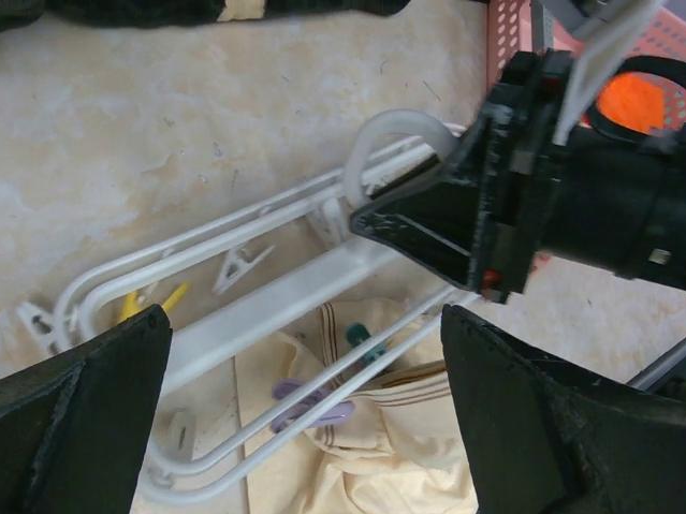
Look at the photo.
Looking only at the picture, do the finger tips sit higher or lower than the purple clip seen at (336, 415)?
Higher
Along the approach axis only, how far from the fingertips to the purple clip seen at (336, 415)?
2.2 cm
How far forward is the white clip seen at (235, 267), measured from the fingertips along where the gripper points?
11.7 cm
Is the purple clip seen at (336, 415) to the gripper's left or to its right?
Right
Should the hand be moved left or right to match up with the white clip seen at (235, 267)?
Left
